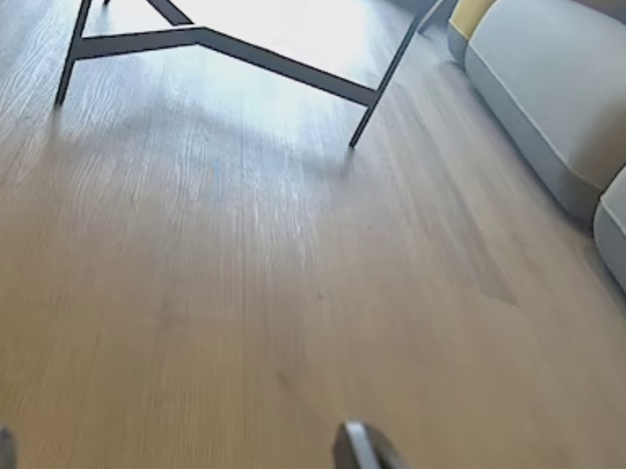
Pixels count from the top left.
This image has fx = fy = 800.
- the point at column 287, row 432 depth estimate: 914 mm
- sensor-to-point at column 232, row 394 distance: 927 mm
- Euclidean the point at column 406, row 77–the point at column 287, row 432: 1813 mm
